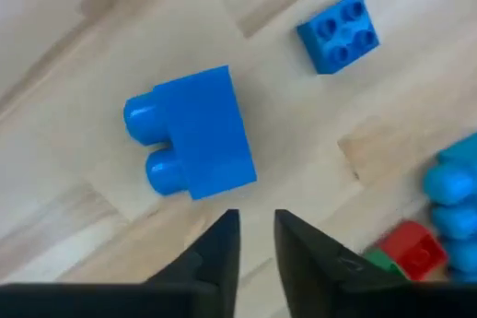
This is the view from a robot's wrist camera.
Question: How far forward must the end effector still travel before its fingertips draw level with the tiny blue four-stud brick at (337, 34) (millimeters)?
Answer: 76 mm

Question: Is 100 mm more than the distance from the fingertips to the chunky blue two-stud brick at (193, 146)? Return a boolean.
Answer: true

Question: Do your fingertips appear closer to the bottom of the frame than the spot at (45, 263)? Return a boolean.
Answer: false

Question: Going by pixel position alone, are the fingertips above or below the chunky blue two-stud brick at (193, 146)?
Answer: below

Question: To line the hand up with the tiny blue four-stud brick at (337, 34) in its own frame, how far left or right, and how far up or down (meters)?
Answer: 0.046 m right and 0.069 m up

